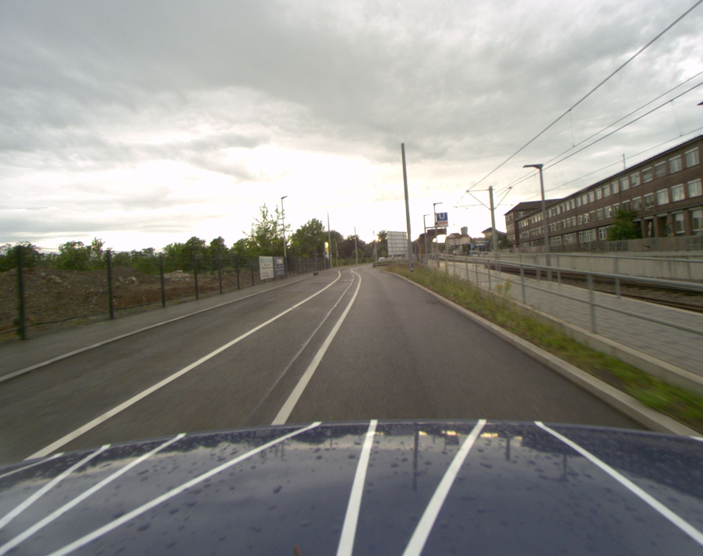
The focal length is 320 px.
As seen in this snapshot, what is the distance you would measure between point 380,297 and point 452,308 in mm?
4207

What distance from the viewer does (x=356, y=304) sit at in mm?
11776

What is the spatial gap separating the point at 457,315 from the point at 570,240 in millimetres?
79358

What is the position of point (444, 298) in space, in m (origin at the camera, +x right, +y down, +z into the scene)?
(3.42, 0.74, 11.52)

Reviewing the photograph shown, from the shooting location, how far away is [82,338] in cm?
827

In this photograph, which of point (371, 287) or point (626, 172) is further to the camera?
point (626, 172)

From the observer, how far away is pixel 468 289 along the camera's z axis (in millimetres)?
10863

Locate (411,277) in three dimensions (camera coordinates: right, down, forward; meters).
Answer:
(4.27, -0.07, 22.24)

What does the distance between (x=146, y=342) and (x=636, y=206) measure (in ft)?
213

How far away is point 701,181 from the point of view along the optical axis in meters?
35.2

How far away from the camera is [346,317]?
30.2ft

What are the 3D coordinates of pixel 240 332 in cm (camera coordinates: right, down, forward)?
(-262, 128, 800)

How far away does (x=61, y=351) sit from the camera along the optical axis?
7.07 metres

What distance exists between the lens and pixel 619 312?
599 cm

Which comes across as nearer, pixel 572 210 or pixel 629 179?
pixel 629 179

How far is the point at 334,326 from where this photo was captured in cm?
801

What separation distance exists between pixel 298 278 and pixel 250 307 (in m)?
17.6

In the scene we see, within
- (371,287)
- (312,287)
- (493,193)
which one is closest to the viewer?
(371,287)

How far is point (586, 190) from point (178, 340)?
7682 centimetres

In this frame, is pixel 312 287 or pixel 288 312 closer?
pixel 288 312

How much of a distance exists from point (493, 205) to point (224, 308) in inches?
915

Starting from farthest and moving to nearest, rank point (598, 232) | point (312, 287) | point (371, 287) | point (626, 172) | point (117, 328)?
point (598, 232)
point (626, 172)
point (312, 287)
point (371, 287)
point (117, 328)

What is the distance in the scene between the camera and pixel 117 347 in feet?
24.0
